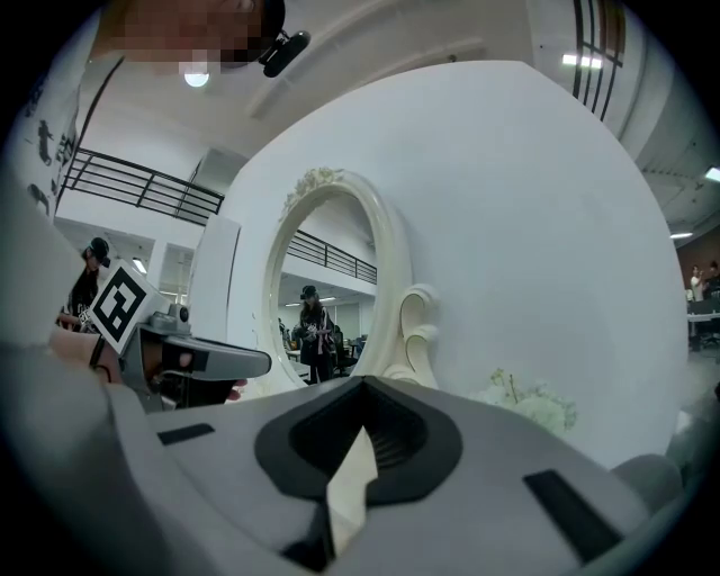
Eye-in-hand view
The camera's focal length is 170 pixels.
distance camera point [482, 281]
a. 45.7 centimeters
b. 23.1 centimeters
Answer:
b
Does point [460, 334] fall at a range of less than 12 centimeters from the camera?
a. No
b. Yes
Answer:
a
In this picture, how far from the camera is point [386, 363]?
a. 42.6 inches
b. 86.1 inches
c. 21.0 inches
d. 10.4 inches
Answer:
d
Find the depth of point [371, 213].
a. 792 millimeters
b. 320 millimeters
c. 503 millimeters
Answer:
b
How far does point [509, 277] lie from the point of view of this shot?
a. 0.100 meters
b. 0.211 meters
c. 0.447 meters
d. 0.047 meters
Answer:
b
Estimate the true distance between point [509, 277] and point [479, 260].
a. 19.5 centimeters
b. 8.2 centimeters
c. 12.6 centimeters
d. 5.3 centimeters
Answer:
d
